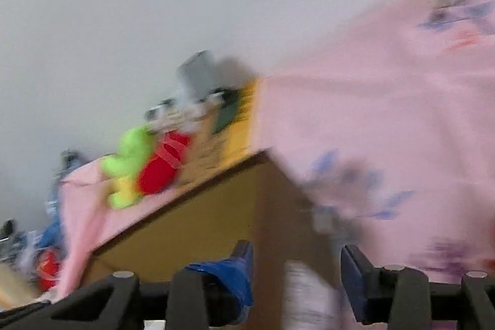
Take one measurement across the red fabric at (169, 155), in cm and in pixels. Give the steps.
Physical span ≈ 14.4 cm
Opposite edges: (146, 194), (183, 133)
Span in pixels = √((183 - 146)² + (194 - 133)²) = 71 px
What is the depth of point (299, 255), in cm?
29.2
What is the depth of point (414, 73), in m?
0.445
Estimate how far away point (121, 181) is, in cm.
71.7
